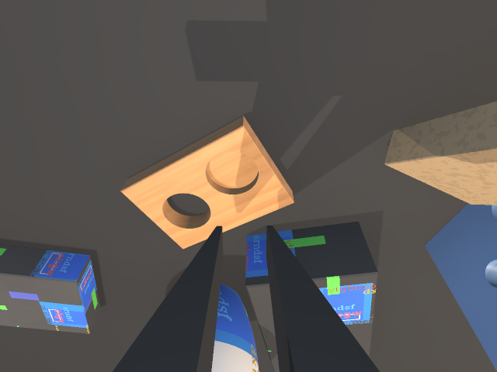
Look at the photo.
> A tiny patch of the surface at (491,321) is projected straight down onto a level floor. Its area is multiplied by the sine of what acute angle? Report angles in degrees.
0
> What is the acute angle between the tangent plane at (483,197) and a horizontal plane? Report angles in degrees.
47
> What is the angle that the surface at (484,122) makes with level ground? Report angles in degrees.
90
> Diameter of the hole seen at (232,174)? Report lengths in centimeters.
2.6
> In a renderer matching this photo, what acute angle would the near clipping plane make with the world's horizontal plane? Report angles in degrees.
38
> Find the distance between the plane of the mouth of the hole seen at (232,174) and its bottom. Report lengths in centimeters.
0.5
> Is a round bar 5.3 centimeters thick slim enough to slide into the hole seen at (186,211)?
No
